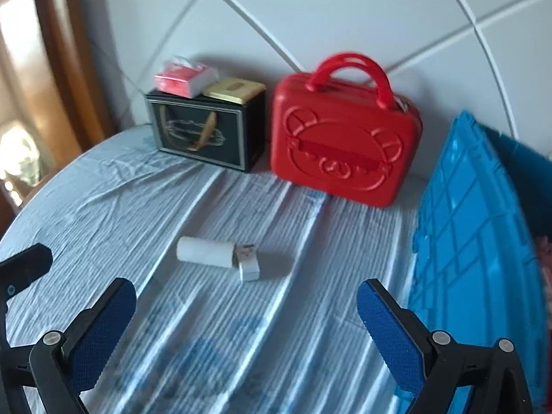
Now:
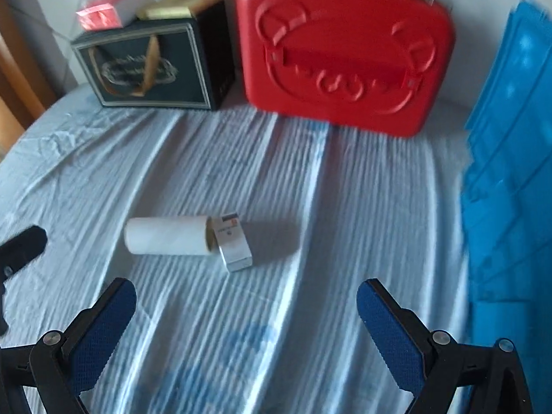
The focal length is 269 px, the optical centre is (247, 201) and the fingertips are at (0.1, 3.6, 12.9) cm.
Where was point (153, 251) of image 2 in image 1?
[193, 260]
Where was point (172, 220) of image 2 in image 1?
[210, 242]
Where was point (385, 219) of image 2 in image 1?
[353, 263]
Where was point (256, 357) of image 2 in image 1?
[251, 337]
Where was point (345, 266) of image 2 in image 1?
[320, 288]
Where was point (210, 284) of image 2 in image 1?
[229, 287]
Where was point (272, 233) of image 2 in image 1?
[275, 261]
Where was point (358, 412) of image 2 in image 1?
[317, 388]
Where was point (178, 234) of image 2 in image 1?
[212, 252]
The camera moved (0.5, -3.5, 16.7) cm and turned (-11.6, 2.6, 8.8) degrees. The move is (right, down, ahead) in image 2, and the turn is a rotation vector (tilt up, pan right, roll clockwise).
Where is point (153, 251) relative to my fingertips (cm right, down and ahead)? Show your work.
Match in image 1: (193, 260)
Lens distortion: small
Corrected for the turn = (193, 260) rotated by (11.6, -2.6, -8.8) degrees = (187, 213)
Parallax in y = 213 - 251 = -38 px
Pixels from centre = 213 - 201 = 12 px
Depth = (focal length · move down - pixels from centre · move ahead) / parallax = (269 · (-3.5) - 12 · 16.7) / (-38) = (-941.5 - 200.4) / (-38) = -1141.9 / (-38) = 30.1 cm
Right of the camera ≈ -11.2 cm
Down from the camera ≈ 5.9 cm
Offset = (right, down, depth) - fingertips = (-11.2, 5.9, 30.1) - (0.1, 3.6, 12.9) = (-11.3, 2.3, 17.2) cm
Between the fingers? no
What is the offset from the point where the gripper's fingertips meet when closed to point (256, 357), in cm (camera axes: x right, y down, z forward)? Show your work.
Match in image 1: (251, 337)
Lens distortion: large, but it mostly cancels out here
Corrected for the turn = (251, 337) rotated by (11.6, -2.6, -8.8) degrees = (254, 273)
Parallax in y = 273 - 357 = -84 px
Pixels from centre = 273 - 201 = 72 px
Depth = (focal length · move down - pixels from centre · move ahead) / parallax = (269 · (-3.5) - 72 · 16.7) / (-84) = (-941.5 - 1202.4) / (-84) = -2143.9 / (-84) = 25.5 cm
Right of the camera ≈ 1.0 cm
Down from the camera ≈ 16.8 cm
Offset = (right, down, depth) - fingertips = (1.0, 16.8, 25.5) - (0.1, 3.6, 12.9) = (0.9, 13.2, 12.6) cm
Between the fingers? no
